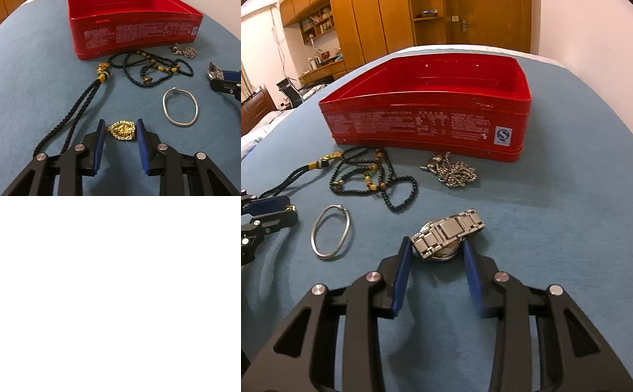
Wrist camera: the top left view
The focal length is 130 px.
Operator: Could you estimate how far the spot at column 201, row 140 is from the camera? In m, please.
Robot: 0.119
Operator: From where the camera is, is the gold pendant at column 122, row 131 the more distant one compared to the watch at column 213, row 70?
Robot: no
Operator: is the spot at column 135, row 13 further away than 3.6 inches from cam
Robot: yes
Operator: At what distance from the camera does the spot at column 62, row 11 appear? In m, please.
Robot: 0.312
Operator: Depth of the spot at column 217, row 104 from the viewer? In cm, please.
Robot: 14.4
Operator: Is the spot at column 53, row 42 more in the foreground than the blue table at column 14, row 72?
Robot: no
